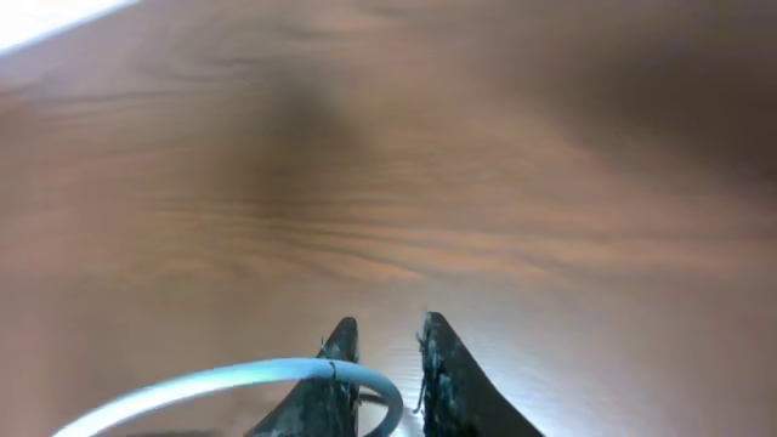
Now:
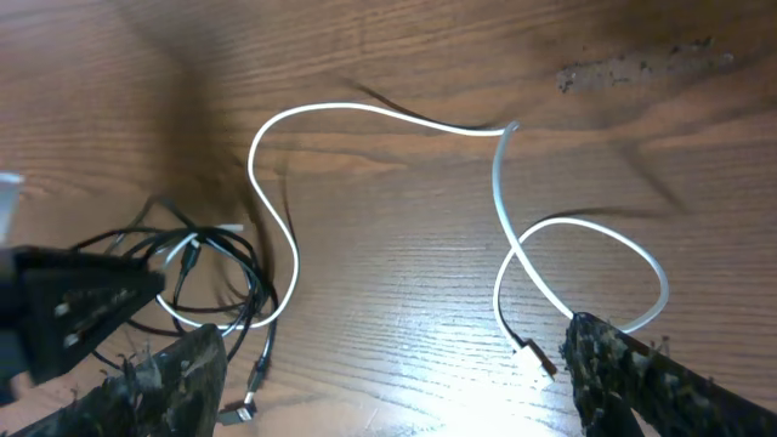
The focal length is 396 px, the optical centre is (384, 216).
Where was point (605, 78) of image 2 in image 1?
out of view
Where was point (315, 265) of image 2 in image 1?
hidden
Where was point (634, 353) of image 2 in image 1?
on the gripper
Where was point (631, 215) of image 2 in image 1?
out of view
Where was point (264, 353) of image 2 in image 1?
out of view
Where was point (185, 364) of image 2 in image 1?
on the gripper
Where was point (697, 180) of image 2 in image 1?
out of view
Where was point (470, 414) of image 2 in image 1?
out of view
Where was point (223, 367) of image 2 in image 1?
on the gripper
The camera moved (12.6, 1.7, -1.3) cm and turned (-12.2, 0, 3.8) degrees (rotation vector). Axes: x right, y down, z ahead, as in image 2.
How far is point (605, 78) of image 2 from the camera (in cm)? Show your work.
In image 1: out of view, so can't triangulate
Estimated depth ≈ 22.1 cm
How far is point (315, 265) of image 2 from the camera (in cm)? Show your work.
In image 1: hidden, so can't triangulate
Estimated depth ≈ 31.3 cm
